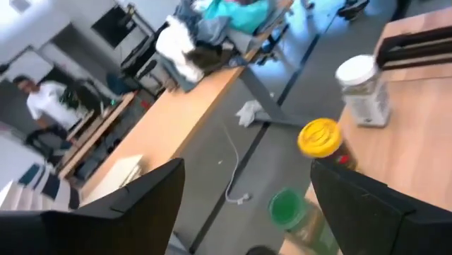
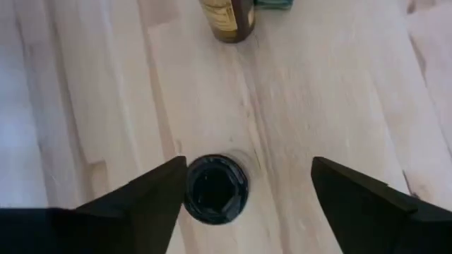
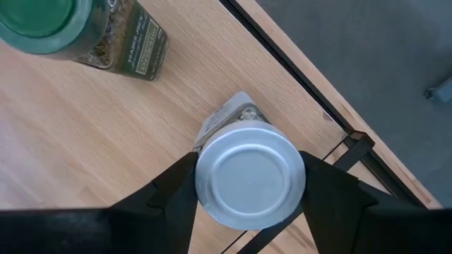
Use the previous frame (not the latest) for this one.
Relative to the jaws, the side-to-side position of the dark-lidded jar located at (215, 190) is 2 centimetres left.
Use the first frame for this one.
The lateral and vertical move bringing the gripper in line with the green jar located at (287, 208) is 5 centimetres right and 11 centimetres down.
